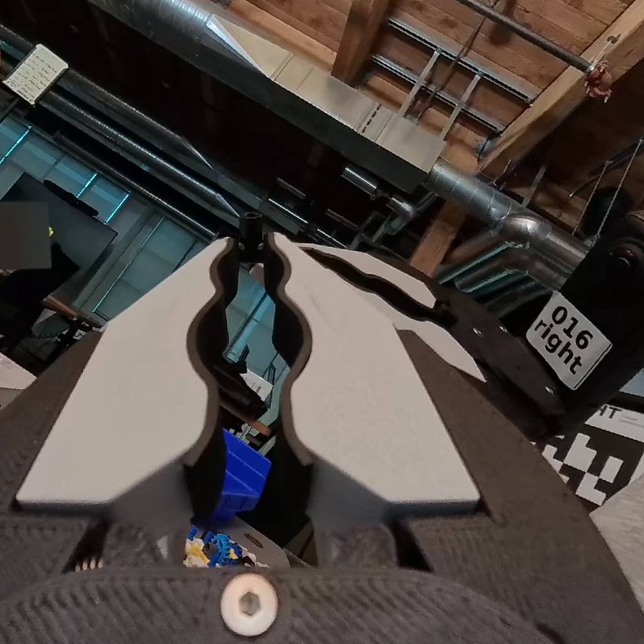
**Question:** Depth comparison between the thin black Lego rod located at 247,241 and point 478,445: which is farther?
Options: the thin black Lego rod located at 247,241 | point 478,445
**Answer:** the thin black Lego rod located at 247,241

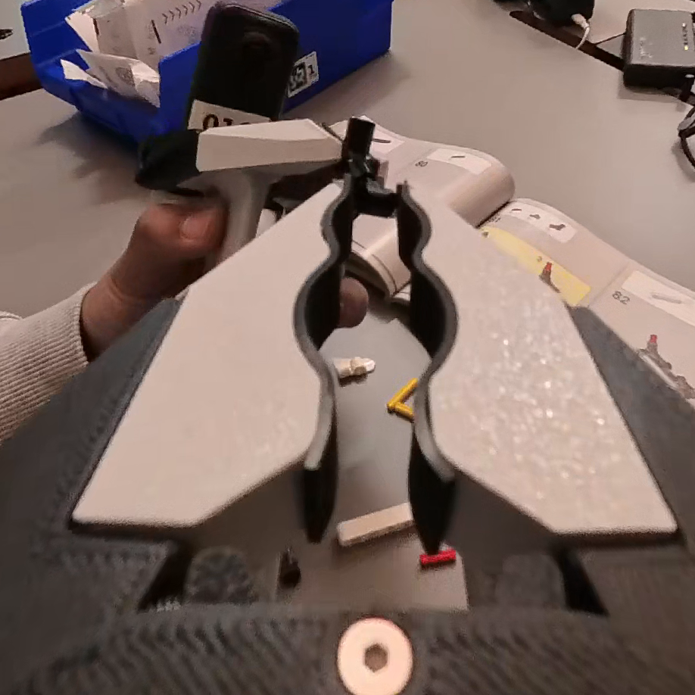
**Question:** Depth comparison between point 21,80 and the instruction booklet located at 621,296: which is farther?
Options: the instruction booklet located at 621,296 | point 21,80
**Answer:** point 21,80

